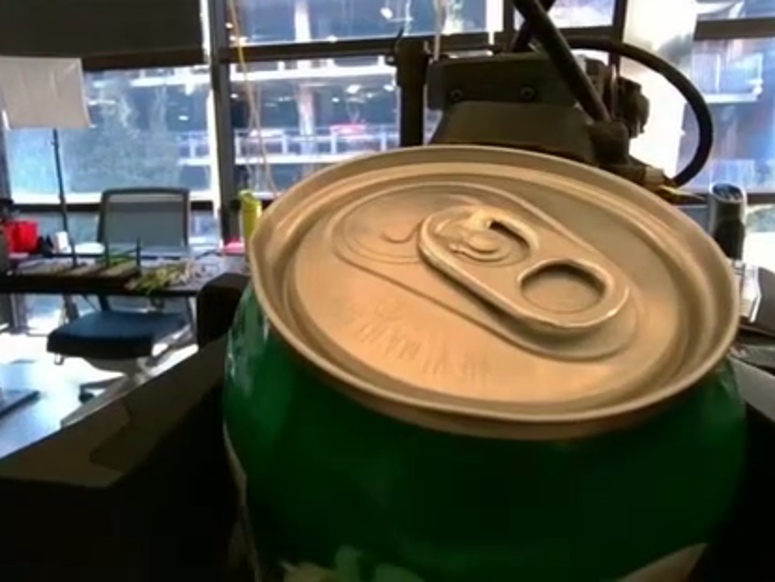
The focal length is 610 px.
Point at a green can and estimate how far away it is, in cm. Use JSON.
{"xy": [485, 410], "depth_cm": 5.5}
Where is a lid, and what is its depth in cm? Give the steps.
Pixel: (485, 283)
Endpoints: (255, 254), (734, 315)
Apparent size = √((734 - 255)² + (315 - 254)²) = 483 px
True size ≈ 5.3 cm
Depth = focal length × true size / apparent size = 610 × 5.3 / 483 = 6.7 cm
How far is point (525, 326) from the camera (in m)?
0.06
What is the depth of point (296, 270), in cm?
7.0
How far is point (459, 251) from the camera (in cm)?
7.1
